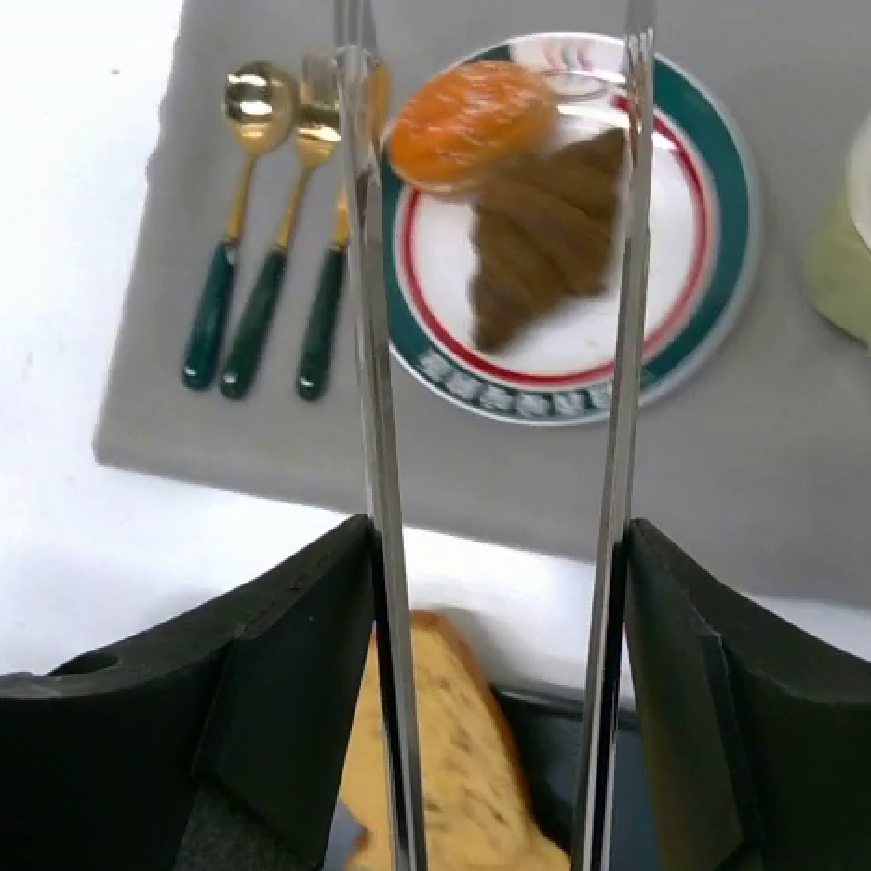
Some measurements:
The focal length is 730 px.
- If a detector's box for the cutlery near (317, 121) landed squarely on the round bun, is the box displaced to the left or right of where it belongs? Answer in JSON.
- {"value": "right"}
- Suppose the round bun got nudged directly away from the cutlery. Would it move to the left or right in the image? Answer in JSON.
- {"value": "right"}
